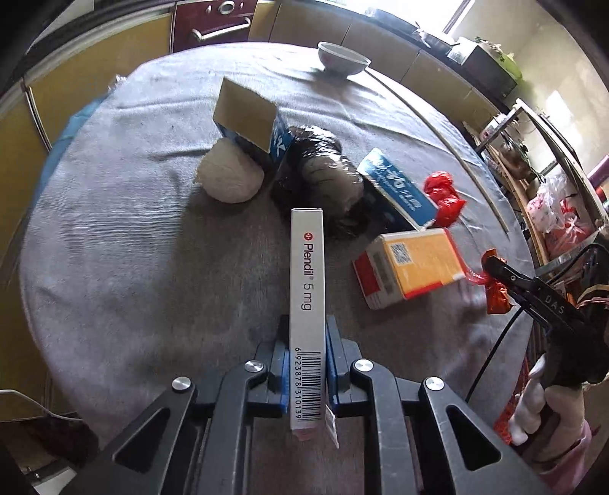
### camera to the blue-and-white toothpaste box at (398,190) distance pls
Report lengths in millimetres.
188

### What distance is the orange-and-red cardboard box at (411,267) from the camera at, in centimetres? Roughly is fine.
15

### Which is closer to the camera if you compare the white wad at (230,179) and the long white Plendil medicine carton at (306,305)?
long white Plendil medicine carton

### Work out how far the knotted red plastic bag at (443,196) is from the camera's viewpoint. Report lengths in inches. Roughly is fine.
9

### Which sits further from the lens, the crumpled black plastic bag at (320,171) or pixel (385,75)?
pixel (385,75)

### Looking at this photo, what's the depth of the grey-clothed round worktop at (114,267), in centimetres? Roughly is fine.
13

